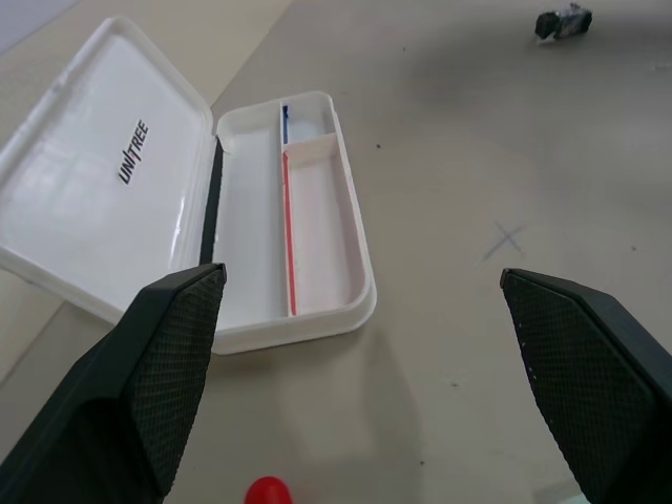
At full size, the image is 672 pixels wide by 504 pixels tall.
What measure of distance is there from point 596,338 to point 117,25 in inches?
10.35

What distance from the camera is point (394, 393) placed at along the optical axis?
0.17 m

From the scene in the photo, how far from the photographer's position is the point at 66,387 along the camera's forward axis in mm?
59

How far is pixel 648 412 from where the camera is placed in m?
0.06

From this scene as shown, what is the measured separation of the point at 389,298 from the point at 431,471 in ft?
0.25

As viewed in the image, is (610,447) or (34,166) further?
(34,166)

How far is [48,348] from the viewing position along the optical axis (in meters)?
0.22

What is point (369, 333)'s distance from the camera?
0.19 metres

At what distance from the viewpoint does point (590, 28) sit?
346mm

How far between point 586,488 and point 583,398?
0.01m

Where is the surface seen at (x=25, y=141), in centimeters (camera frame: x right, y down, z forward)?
(-11.9, -4.4, 15.8)

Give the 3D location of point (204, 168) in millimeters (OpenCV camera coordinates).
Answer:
(-87, -57, 274)

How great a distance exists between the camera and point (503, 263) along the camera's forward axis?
0.20m

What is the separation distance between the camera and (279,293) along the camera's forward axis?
8.43 inches

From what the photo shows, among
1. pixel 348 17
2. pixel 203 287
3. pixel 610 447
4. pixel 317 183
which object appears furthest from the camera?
pixel 348 17

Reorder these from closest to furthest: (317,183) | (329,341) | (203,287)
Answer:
(203,287)
(329,341)
(317,183)

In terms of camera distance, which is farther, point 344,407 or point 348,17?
point 348,17

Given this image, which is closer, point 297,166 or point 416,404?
point 416,404

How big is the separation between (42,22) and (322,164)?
505 millimetres

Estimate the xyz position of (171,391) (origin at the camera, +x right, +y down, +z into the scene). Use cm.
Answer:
(-2.8, 2.3, 7.0)

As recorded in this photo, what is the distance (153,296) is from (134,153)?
0.17 m

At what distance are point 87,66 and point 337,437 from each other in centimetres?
20.5

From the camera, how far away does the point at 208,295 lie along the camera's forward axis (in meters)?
0.09
